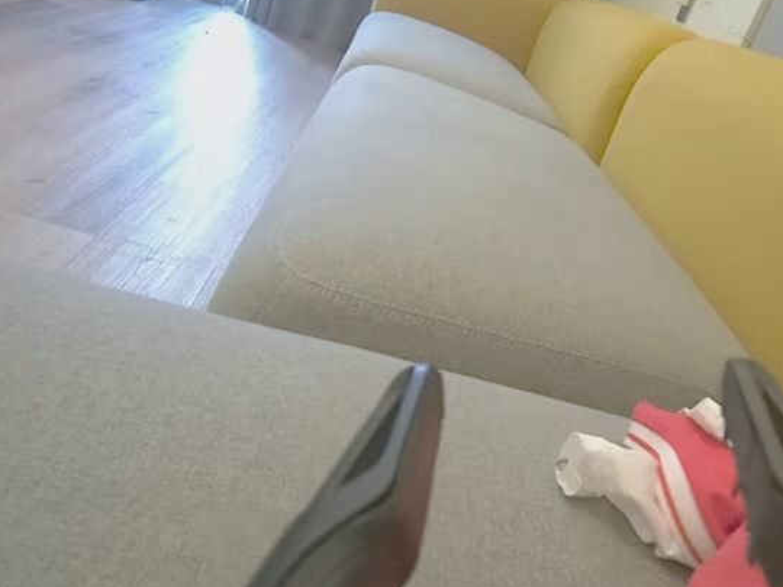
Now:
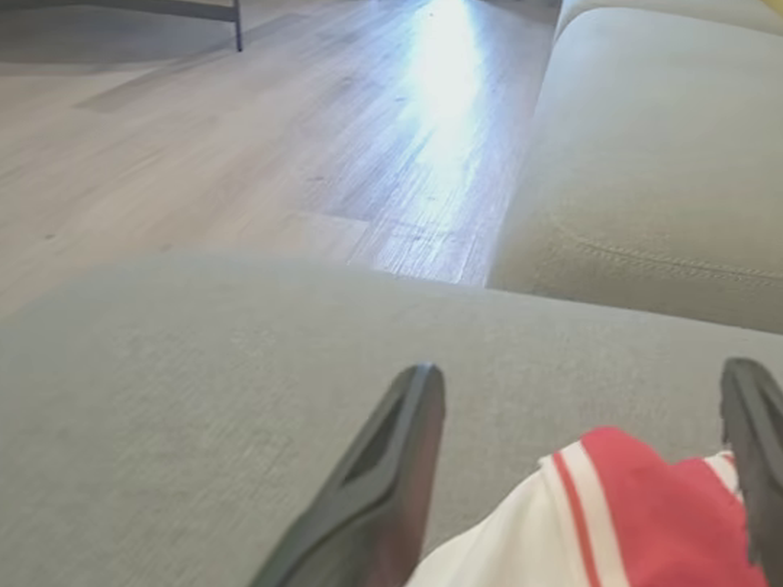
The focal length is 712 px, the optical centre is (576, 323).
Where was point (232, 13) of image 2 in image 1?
out of view
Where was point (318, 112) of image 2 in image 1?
[53, 110]
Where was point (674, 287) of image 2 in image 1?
[387, 329]
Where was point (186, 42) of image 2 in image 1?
out of view
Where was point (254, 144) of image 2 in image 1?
out of view
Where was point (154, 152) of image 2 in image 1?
out of view
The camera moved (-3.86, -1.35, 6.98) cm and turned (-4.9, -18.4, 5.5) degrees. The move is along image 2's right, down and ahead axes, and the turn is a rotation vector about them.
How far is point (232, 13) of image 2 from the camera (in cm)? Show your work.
Same point in image 1: out of view, so can't triangulate
Depth ≈ 192.2 cm
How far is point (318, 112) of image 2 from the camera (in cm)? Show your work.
Same point in image 1: (53, 110)
Lens distortion: too large to triangulate
Depth ≈ 166.5 cm
